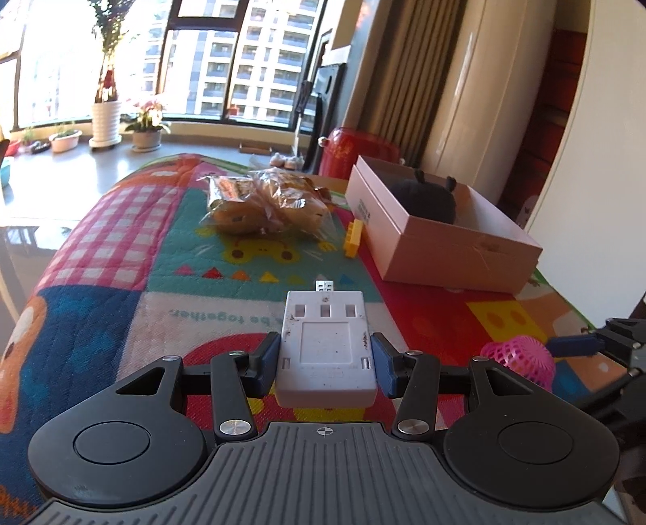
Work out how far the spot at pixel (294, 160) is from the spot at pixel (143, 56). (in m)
distance from the spot at pixel (294, 160) to the spot at pixel (143, 56) is roughly 1.888 m
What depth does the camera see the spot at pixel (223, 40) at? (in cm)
The estimated depth of the spot at pixel (223, 40) from the camera is 210.7 cm.
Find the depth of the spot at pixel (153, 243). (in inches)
In this image, the depth of the spot at pixel (153, 243) is roughly 9.5 in.
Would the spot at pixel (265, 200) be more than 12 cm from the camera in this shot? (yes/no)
yes
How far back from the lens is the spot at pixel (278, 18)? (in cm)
Relative to the camera, the spot at pixel (278, 18) sits at a depth of 207.7 cm.
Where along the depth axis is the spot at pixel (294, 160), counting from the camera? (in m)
The distance from the camera to the spot at pixel (294, 160) is 2.256 m.
